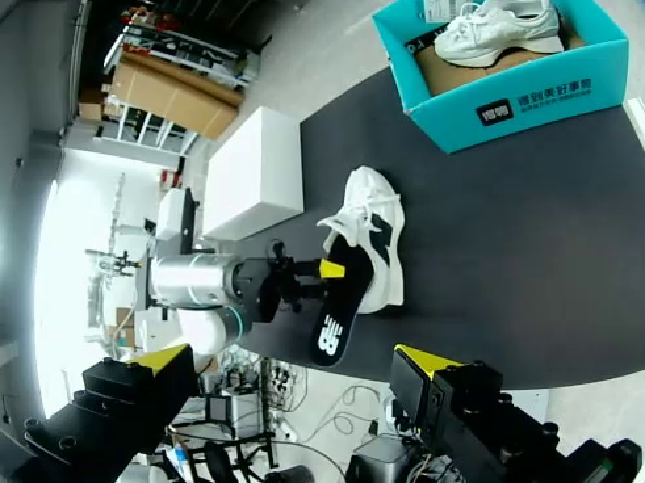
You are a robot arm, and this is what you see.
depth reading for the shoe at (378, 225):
499mm
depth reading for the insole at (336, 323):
377mm
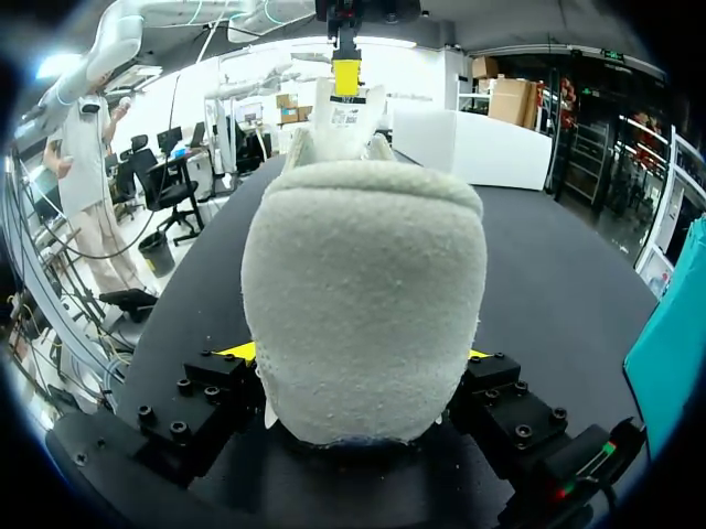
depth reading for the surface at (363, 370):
55mm
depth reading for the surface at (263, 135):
3635mm
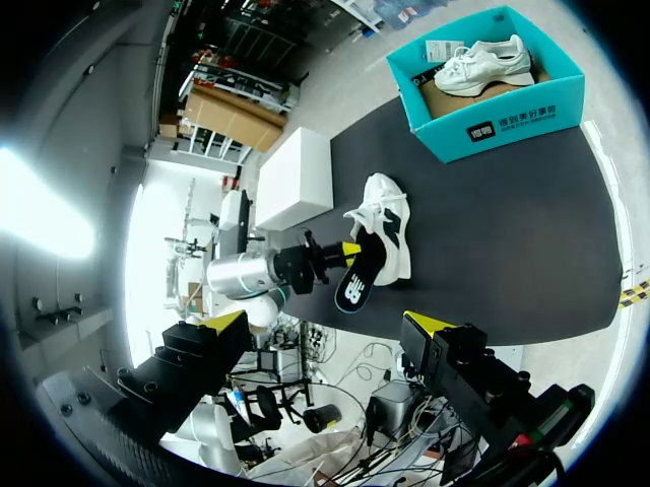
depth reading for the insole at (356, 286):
389mm
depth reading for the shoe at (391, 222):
479mm
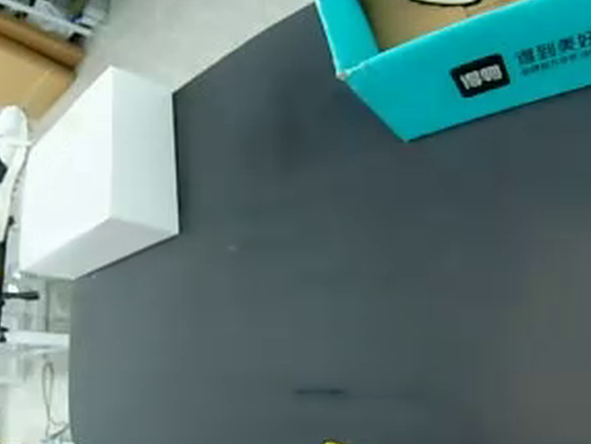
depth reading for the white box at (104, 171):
640mm
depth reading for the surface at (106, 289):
816mm
